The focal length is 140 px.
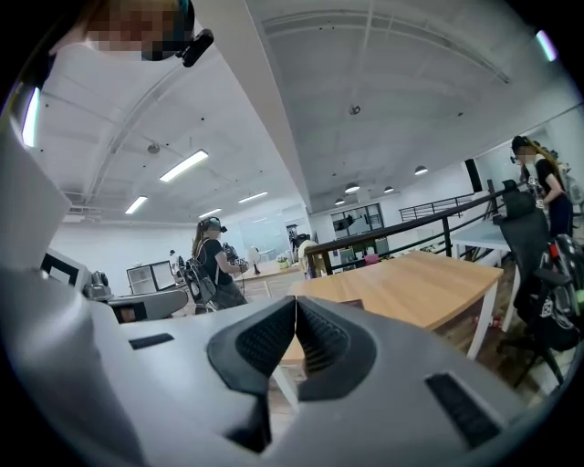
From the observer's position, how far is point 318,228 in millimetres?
6592

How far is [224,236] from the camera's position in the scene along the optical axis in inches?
234.19

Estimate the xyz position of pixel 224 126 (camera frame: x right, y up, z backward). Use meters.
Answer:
(-1.485, 2.156, -2.250)

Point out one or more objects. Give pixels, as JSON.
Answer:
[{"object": "desk", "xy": [429, 286]}]

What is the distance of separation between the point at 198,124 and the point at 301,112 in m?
2.078

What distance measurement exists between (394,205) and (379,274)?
6.975 meters

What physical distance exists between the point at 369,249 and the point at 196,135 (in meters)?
8.550

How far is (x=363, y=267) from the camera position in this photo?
1.054 metres

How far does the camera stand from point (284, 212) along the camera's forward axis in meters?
5.877

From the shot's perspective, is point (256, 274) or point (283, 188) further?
point (283, 188)

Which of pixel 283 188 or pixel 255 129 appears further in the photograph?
pixel 283 188

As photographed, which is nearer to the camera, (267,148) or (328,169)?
(267,148)

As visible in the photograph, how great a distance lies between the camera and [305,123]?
264.4 centimetres

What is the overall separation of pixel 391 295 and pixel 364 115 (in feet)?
12.249

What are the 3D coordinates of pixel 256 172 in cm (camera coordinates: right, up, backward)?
(-137.6, 203.7, -455.3)

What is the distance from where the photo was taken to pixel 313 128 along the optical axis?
2.809m

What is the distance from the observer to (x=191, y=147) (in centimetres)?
240.3

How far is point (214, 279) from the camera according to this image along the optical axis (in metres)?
1.113
